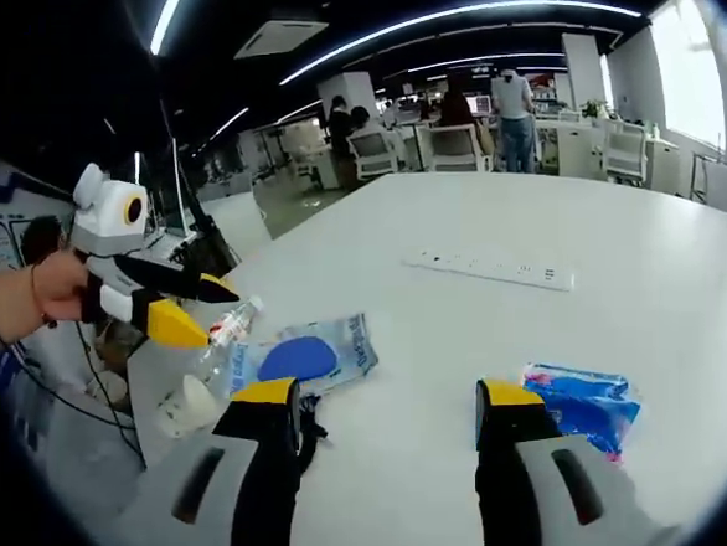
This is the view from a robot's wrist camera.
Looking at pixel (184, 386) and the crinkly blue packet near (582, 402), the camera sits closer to the crinkly blue packet near (582, 402).
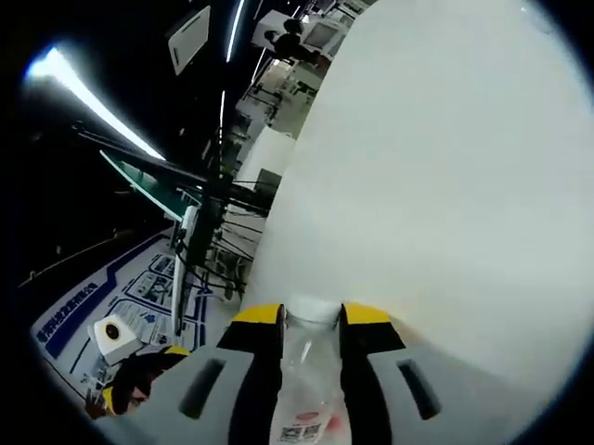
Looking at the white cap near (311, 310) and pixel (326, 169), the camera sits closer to the white cap near (311, 310).
